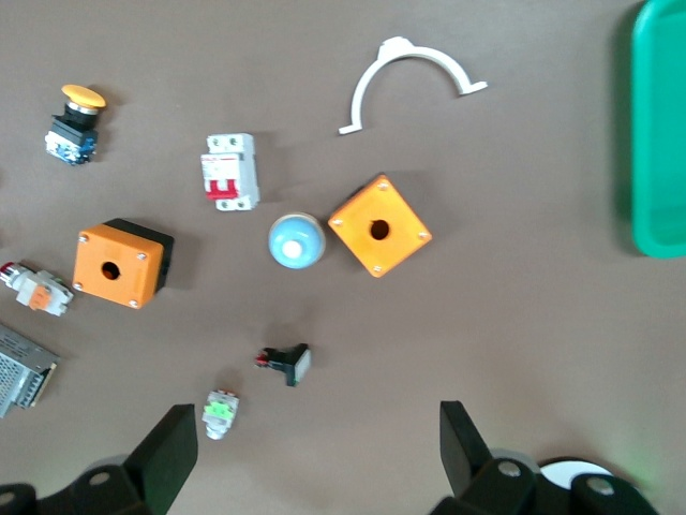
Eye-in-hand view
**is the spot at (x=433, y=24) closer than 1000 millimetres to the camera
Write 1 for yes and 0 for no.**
1

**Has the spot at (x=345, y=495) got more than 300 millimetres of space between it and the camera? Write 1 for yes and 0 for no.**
1

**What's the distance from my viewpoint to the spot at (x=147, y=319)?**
541 millimetres

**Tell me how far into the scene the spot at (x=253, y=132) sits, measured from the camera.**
456 millimetres

